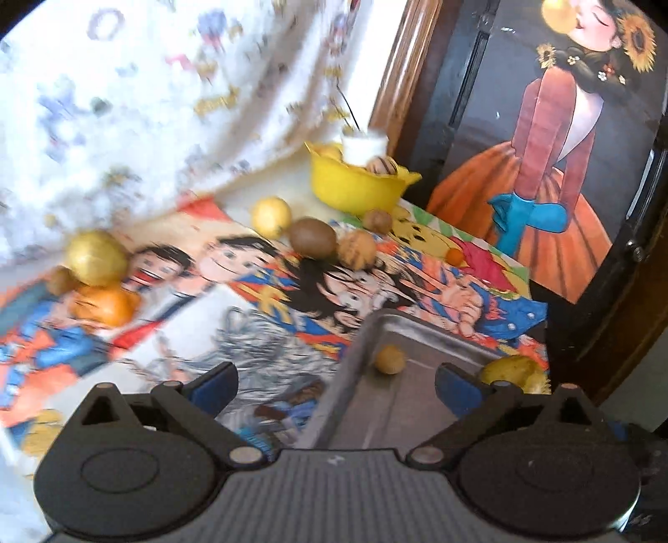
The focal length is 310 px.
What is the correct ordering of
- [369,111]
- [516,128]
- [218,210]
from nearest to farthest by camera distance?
[218,210] → [369,111] → [516,128]

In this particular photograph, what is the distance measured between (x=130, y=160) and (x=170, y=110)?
6.4 cm

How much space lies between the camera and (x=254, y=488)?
48 millimetres

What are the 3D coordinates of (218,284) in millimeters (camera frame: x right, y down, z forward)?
(-121, -5, 299)

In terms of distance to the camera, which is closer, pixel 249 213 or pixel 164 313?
pixel 164 313

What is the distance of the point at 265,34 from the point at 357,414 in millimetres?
413

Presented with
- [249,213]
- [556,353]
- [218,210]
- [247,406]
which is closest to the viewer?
[247,406]

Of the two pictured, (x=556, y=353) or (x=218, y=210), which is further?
(x=556, y=353)

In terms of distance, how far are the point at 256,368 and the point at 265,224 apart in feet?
0.68

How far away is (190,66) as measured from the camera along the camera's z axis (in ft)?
0.73

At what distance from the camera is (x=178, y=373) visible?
20.0 centimetres

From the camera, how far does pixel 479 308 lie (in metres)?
0.39

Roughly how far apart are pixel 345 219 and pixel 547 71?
0.73 m

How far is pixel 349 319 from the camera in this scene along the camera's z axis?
315 mm

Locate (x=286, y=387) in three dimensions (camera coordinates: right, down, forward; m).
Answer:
(-0.038, 0.074, 0.223)

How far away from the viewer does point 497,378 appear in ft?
0.81

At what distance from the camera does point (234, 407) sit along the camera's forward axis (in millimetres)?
193

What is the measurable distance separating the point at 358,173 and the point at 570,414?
1.487 feet

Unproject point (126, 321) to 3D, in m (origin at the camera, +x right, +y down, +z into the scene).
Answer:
(-0.177, 0.027, 0.215)

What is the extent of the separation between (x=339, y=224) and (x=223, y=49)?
31.5 centimetres

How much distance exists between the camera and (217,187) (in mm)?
380

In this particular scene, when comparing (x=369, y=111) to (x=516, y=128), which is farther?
(x=516, y=128)

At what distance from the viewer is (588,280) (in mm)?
740
